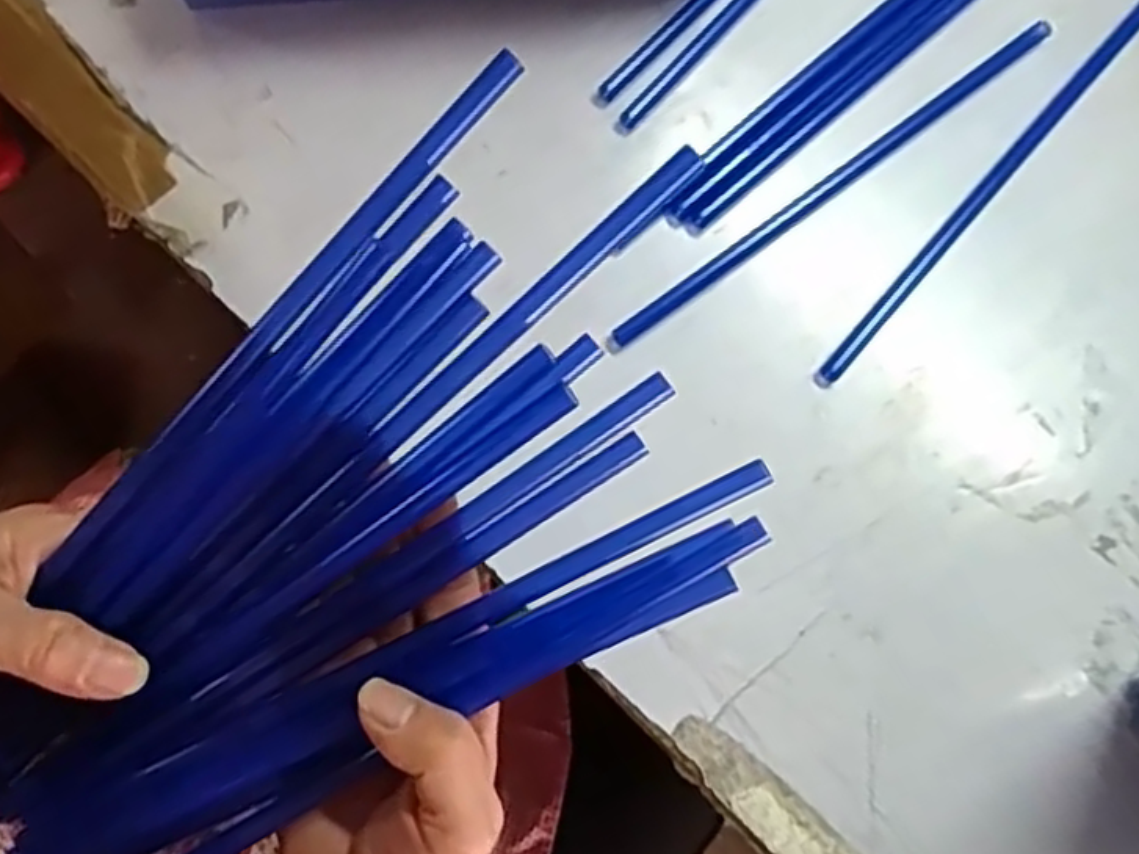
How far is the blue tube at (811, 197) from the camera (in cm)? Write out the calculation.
Opposite edges: (607, 348), (1051, 27)
Real size ≈ 24.0 cm
Apparent size = √((1051 - 607)² + (348 - 27)²) = 548 px
Focal length ≈ 970 px
Distance from the camera = focal length × real size / apparent size = 970 × 24.0 / 548 = 42.5 cm
